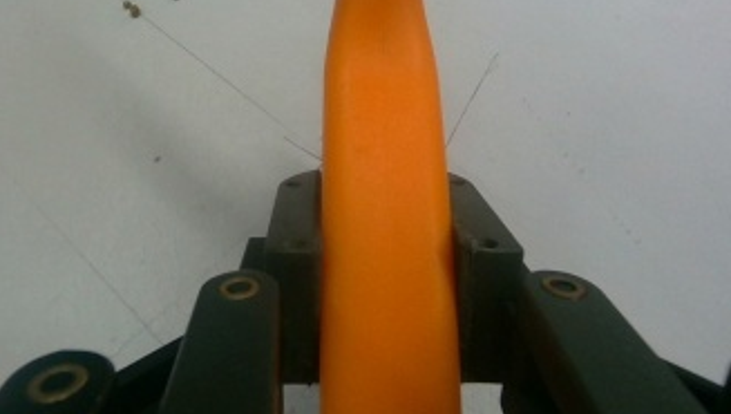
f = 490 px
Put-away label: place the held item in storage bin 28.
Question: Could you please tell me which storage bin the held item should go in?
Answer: The held item should go in storage bin 28.

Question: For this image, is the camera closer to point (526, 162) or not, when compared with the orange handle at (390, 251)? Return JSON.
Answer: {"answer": false}

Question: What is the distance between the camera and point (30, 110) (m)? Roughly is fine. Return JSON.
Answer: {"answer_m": 0.19}

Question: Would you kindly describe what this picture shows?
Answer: A dark two-jawed gripper is holding a long, smooth orange object, possibly a handle, above a pale surface with a few thin lines and specks on it.

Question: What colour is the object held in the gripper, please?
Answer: Bright orange

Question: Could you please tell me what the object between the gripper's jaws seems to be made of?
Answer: It seems to be made of smooth plastic.

